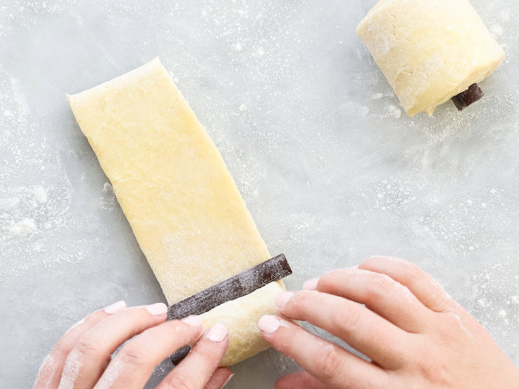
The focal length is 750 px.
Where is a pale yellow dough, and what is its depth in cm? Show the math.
Position in the image: (177, 195)
Edge pixels: (114, 79), (260, 350)
Apparent size = sqrt((260 - 114)**2 + (350 - 79)**2) = 308 px
True size ~ 16.6 cm
Depth = focal length * true size / apparent size = 750 * 16.6 / 308 = 40.4 cm
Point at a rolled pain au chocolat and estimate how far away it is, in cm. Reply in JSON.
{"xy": [429, 42], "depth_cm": 40.0}
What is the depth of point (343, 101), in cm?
43.6
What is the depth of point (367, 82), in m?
0.436
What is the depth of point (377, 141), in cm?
43.6
